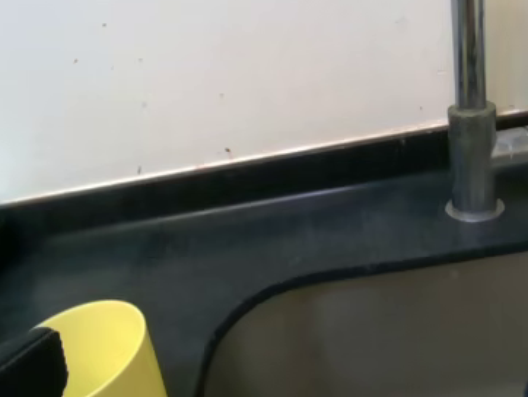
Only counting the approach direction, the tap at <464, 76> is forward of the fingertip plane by 12 inches.
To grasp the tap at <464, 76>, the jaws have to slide right.
